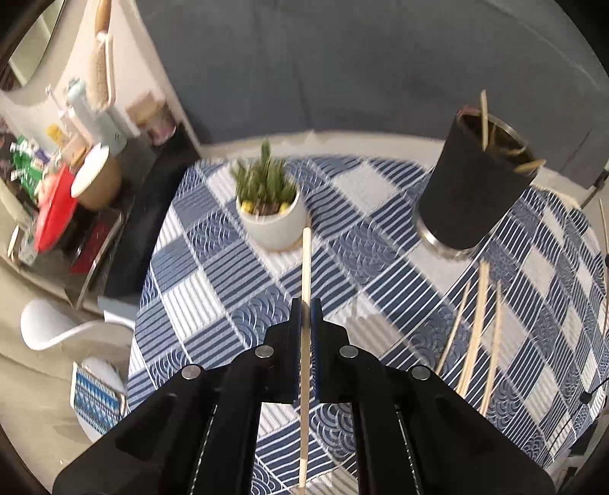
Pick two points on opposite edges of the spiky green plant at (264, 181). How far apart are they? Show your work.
Real span ≈ 6.1 cm
Edge pixels: (239, 201), (284, 166)
Span in the image = √((284 - 239)² + (201 - 166)²) = 57 px
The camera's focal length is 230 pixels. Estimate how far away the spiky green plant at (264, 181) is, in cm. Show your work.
Distance from the camera = focal length × real span / span in the image = 230 × 6.1 / 57 = 24.6 cm
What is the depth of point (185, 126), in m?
0.382
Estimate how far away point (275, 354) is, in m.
0.077
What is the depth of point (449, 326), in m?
0.232
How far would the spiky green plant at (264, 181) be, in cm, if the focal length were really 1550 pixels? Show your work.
Distance from the camera = focal length × real span / span in the image = 1550 × 6.1 / 57 = 165.9 cm
